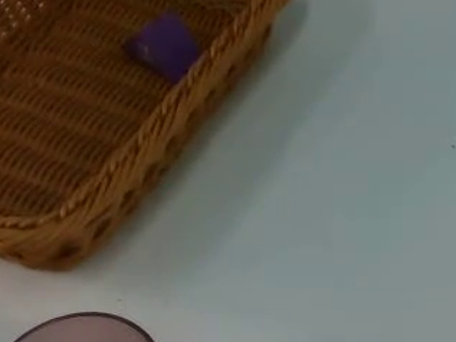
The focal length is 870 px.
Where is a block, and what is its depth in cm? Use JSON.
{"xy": [164, 45], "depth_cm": 57.6}
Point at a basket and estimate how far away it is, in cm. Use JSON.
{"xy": [32, 237], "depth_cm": 43.3}
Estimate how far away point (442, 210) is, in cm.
51.9
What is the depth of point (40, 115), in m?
0.564
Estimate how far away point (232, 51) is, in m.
0.531
